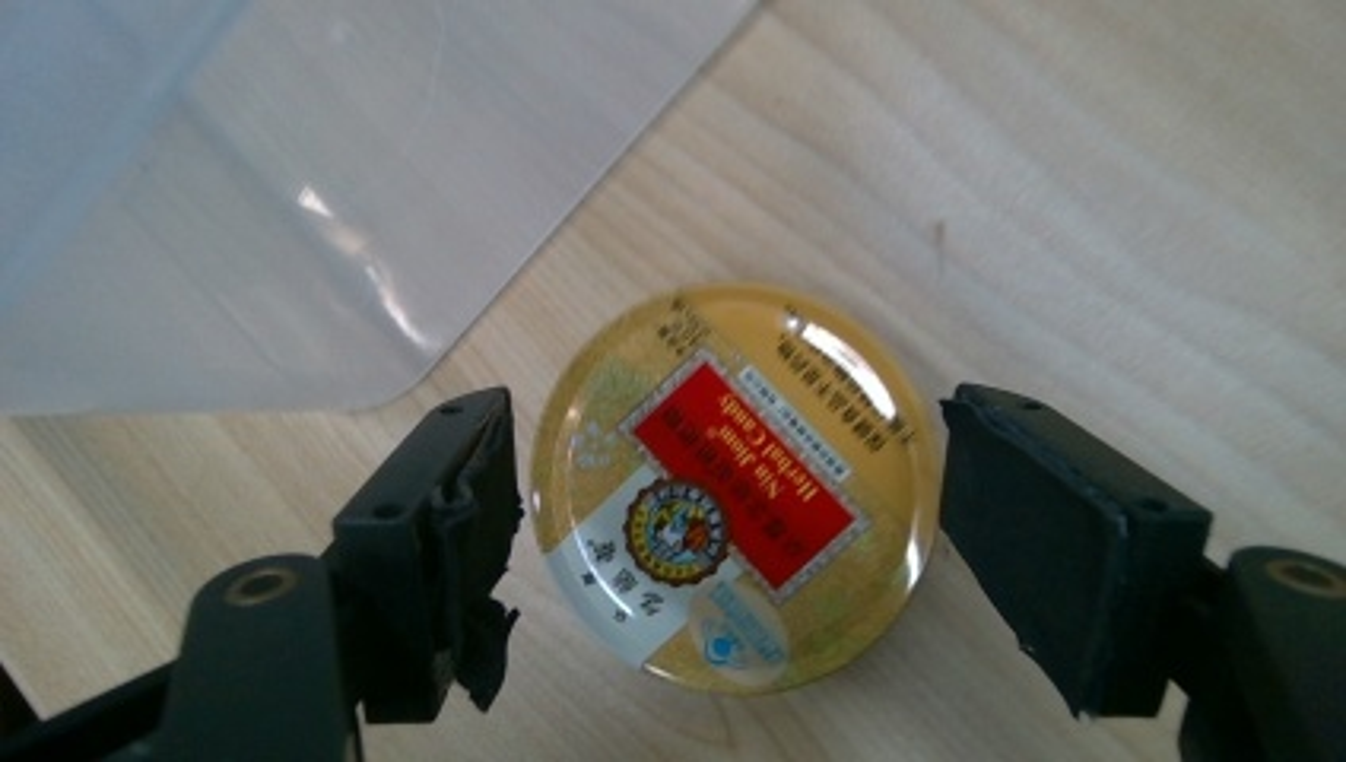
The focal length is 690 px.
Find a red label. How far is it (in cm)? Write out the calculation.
Pixel: (703, 433)
Endpoints: (667, 396), (819, 558)
Size in the image = √((819 - 667)² + (558 - 396)²) = 222 px
Physical size ≈ 3.6 cm
Distance = focal length × physical size / size in the image = 690 × 3.6 / 222 = 11.2 cm
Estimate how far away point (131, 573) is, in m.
0.163
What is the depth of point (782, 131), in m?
0.143
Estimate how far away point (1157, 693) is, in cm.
6.7
